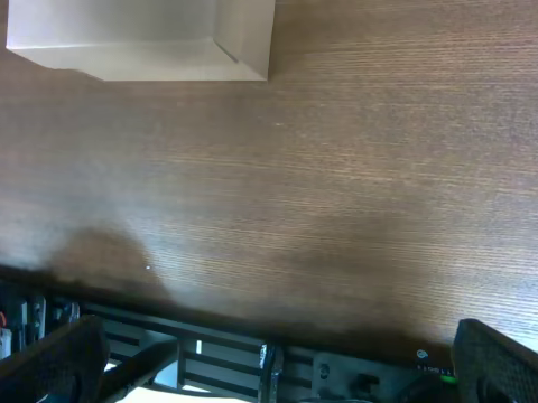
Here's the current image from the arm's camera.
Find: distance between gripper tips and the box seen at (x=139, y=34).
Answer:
24.2 cm
